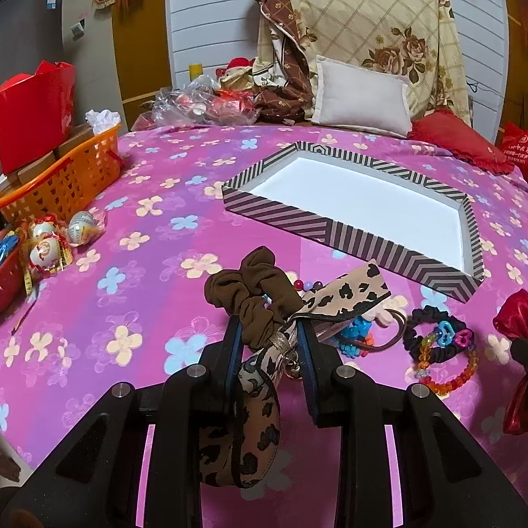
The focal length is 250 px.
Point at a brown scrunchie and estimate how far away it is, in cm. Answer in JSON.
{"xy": [234, 290], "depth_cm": 13.1}
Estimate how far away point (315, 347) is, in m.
0.092
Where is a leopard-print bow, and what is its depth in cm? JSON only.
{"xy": [236, 453], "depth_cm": 7.1}
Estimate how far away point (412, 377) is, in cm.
16.4
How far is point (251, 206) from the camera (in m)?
0.300
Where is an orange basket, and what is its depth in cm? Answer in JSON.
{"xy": [90, 167], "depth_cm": 36.4}
